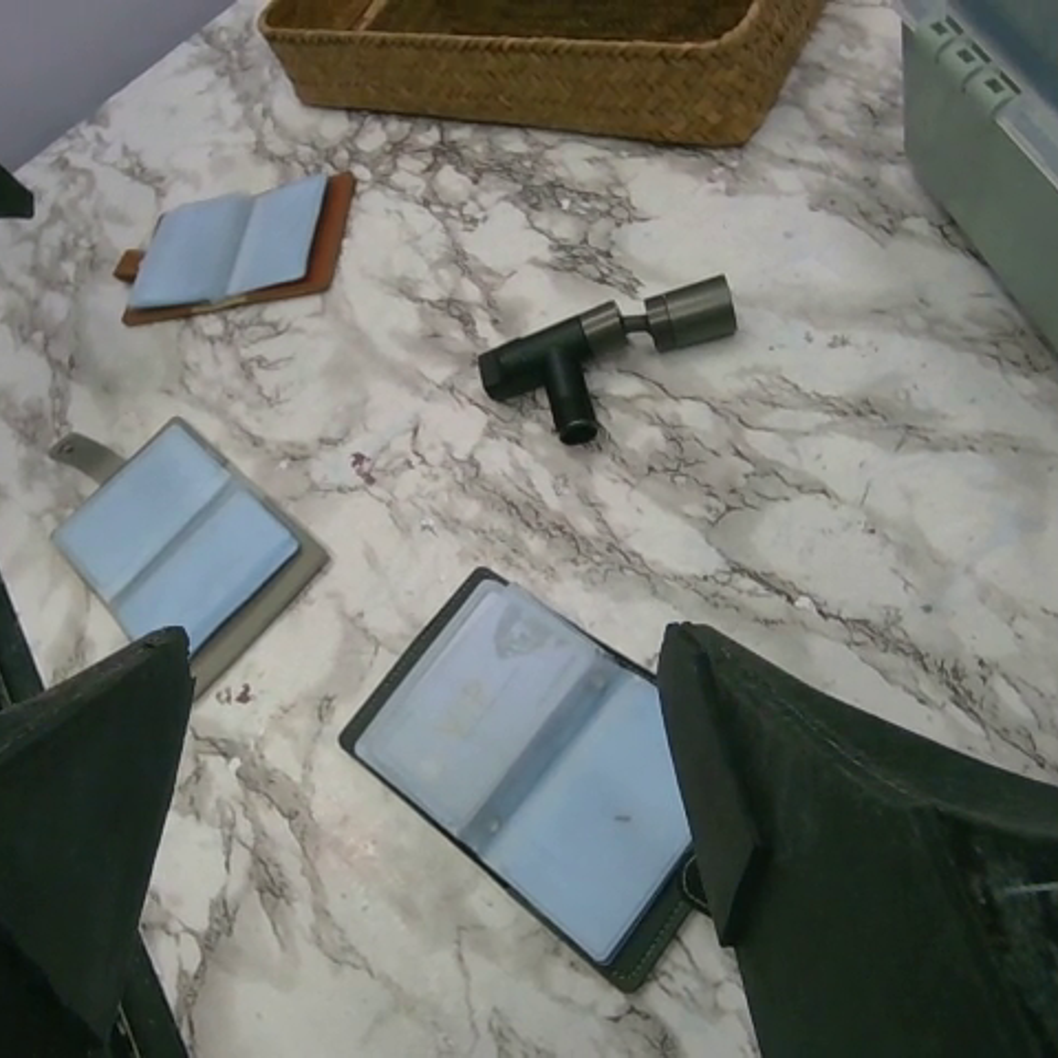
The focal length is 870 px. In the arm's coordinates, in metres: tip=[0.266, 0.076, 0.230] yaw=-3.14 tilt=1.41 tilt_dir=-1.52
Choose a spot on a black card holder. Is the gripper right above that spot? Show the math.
Black card holder: pixel (624, 970)
Spot straight below the gripper: (618, 860)
Offset right in the picture ≈ -0.002 m
Offset up in the picture ≈ -0.036 m
Picture right, in the arm's axes = (cos(yaw), sin(yaw)) = (cos(-3.14), sin(-3.14)) = (-1.000, -0.002)
Picture up, in the arm's axes = (-sin(yaw), cos(yaw)) = (0.002, -1.000)
Move = offset right × picture right + offset up × picture up = -0.002 × (-1.000, -0.002) + (-0.036) × (0.002, -1.000) = (0.002, 0.036) m
Goal = tip + move = (0.266, 0.076) + (0.002, 0.036) = (0.268, 0.112) m
Distance to move = √(0.002² + 0.036²) = 0.036 m
Lined up (within 0.02 m)? 0.036 ≥ 0.02, so no
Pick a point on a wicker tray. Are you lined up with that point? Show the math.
Wicker tray: pixel (668, 71)
Spot straight below the gripper: (618, 860)
Offset right in the picture ≈ 0.074 m
Offset up in the picture ≈ 0.385 m
Picture right, in the arm's axes = (cos(yaw), sin(yaw)) = (cos(-3.14), sin(-3.14)) = (-1.000, -0.002)
Picture up, in the arm's axes = (-sin(yaw), cos(yaw)) = (0.002, -1.000)
Move = offset right × picture right + offset up × picture up = 0.074 × (-1.000, -0.002) + 0.385 × (0.002, -1.000) = (-0.073, -0.385) m
Goal = tip + move = (0.266, 0.076) + (-0.073, -0.385) = (0.193, -0.309) m
Distance to move = √((-0.073)² + (-0.385)²) = 0.392 m
Lined up (within 0.02 m)? 0.392 ≥ 0.02, so no
